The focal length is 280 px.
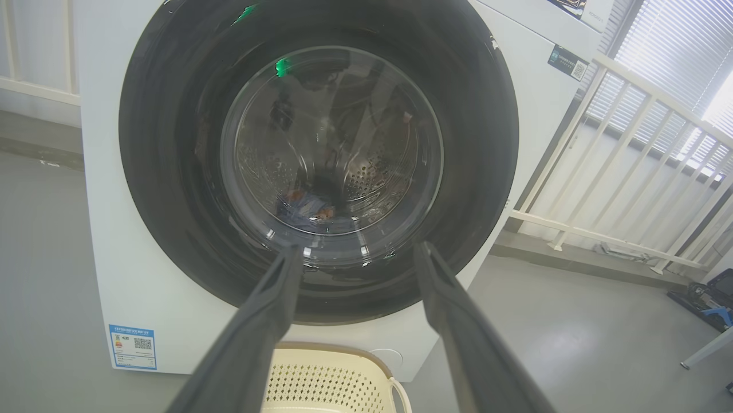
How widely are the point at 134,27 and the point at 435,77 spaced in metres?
0.323

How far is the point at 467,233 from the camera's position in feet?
1.383

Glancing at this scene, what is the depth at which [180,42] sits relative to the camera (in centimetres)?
26.4

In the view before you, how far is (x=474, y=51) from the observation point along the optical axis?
304 mm

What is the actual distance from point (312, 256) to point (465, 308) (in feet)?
1.290

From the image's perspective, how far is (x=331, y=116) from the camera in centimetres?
37.1

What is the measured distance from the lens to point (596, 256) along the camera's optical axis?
1596 millimetres

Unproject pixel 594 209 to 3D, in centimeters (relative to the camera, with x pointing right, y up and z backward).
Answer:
(124.6, 6.6, -151.9)

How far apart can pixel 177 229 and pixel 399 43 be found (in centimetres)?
34.3

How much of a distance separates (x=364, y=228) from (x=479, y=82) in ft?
0.847

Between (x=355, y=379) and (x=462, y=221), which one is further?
(x=355, y=379)

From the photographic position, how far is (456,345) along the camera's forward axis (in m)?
0.068

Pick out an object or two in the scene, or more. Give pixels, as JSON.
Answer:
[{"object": "dark stand", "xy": [708, 292]}]

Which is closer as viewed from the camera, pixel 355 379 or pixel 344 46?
pixel 344 46

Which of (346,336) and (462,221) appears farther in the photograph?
(346,336)

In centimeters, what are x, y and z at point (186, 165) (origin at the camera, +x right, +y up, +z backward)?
(-21.3, 6.6, -32.6)

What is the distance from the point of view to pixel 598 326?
115.0cm

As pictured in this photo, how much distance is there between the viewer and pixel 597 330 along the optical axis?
44.13 inches
